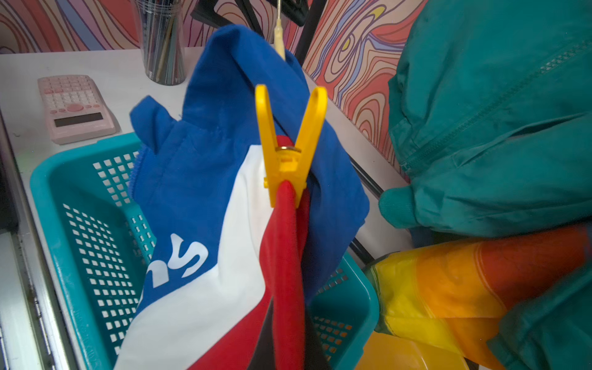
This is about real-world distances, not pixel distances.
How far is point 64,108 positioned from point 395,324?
586 millimetres

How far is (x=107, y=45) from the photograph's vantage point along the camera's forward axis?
0.509m

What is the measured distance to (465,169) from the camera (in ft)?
0.539

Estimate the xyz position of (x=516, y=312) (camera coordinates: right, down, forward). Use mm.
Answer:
(160, 83, 143)

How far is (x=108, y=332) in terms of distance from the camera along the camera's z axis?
0.180 meters

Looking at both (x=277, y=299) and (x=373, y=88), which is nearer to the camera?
(x=277, y=299)

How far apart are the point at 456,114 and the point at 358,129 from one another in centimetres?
46.1

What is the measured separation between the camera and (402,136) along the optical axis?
30.7 centimetres

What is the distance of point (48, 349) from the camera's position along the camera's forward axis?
0.226 m

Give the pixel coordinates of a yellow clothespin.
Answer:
(287,150)

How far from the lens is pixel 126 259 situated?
27.4 centimetres

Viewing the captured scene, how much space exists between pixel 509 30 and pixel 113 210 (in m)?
0.519

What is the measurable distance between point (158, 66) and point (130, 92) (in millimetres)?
77

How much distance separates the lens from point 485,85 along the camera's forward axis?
22.3 centimetres

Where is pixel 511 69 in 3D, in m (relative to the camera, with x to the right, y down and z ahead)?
(0.225, -0.107, 0.206)

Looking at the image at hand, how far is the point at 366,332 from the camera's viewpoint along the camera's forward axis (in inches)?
9.42

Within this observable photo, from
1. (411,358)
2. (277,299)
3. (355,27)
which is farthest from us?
(355,27)

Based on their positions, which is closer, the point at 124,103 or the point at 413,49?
the point at 413,49
